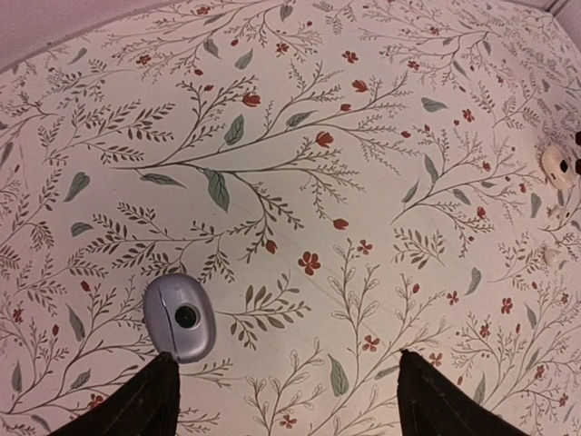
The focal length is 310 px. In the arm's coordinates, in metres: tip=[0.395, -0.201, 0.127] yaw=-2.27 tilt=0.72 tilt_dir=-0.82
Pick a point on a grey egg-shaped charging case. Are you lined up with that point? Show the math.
Grey egg-shaped charging case: pixel (180, 322)
Going straight down, the gripper lands at: (271, 331)
Error right in the picture: about -0.060 m
Error up in the picture: about 0.007 m
Picture right, in the arm's axes = (cos(yaw), sin(yaw)) = (cos(-2.27), sin(-2.27)) = (-0.644, -0.765)
Picture up, in the arm's axes = (-sin(yaw), cos(yaw)) = (0.765, -0.644)
Move = error right * picture right + error up * picture up = -0.060 * (-0.644, -0.765) + 0.007 * (0.765, -0.644) = (0.044, 0.041) m
Goal = tip + move = (0.395, -0.201) + (0.044, 0.041) = (0.439, -0.160) m
Length of the move = sqrt(0.044^2 + 0.041^2) = 0.060 m
Lined up (within 0.02 m)? 0.060 >= 0.02, so no
